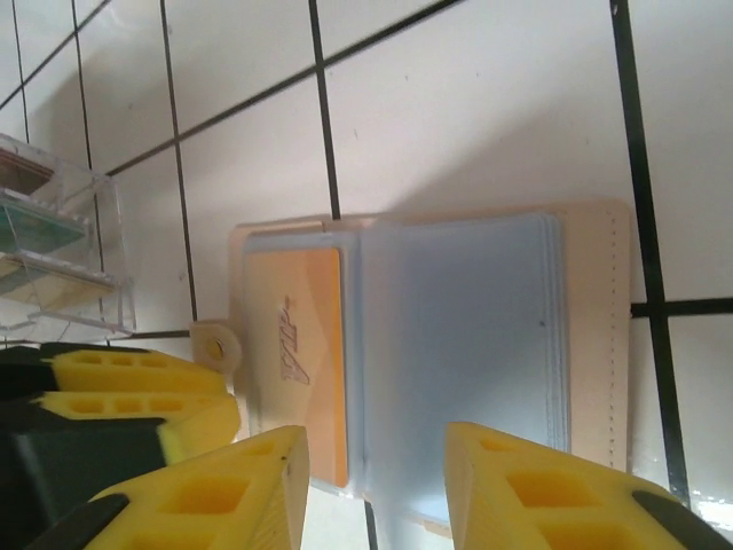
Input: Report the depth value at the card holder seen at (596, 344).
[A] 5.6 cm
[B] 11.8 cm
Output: [B] 11.8 cm
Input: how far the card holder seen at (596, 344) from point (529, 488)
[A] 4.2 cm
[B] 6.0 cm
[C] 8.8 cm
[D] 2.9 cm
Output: [B] 6.0 cm
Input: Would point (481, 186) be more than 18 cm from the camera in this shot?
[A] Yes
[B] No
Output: [B] No
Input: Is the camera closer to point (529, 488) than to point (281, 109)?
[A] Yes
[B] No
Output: [A] Yes
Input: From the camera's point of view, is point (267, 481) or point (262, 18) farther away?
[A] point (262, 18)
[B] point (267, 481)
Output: [A] point (262, 18)
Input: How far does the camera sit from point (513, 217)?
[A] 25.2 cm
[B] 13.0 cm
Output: [B] 13.0 cm
